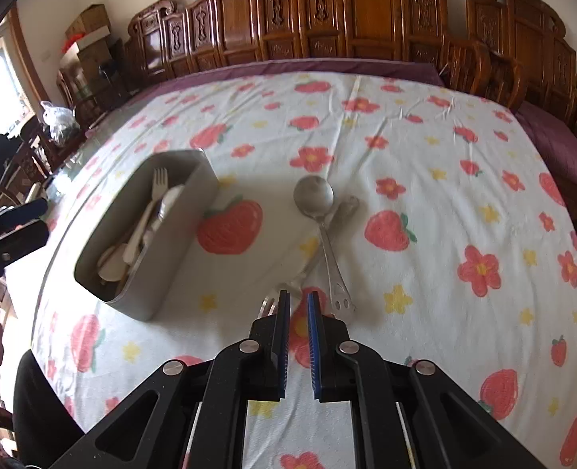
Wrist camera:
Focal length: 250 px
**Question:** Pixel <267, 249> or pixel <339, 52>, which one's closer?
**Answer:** pixel <267, 249>

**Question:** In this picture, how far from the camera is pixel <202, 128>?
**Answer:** 429 mm

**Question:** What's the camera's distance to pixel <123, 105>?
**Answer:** 1206 mm

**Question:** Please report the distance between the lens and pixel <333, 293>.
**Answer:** 204 mm

